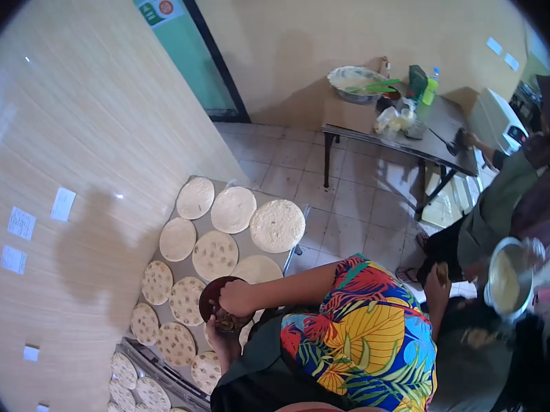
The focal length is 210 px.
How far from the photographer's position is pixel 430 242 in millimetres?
1195

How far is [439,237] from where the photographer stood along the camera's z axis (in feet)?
3.850

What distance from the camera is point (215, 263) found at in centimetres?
76.1

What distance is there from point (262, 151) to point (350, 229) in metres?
1.020

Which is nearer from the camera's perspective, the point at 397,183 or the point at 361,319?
the point at 361,319

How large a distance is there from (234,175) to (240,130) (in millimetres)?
853

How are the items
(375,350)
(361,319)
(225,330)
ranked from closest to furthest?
1. (375,350)
2. (361,319)
3. (225,330)

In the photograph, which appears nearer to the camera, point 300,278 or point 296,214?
point 300,278

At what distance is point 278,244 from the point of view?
73.5cm

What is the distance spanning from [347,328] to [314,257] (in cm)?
128.3

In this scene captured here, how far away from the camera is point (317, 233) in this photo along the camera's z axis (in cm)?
146.7

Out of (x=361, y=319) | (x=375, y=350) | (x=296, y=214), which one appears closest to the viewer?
(x=375, y=350)

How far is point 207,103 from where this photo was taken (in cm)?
199.7

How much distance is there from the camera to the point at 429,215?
1.262m

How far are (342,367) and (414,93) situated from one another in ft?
4.186

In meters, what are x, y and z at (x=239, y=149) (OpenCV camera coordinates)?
(-0.330, -0.538, 1.936)

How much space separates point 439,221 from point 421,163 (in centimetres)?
48.3

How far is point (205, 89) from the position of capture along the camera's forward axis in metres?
1.803

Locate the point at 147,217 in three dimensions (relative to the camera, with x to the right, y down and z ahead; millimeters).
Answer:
(-573, 44, 823)

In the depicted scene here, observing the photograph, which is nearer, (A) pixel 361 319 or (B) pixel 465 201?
(A) pixel 361 319

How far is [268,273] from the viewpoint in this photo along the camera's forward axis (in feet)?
2.352

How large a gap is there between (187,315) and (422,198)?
165.1cm

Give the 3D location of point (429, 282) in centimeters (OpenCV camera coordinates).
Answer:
(42.3, 20.0, 43.5)
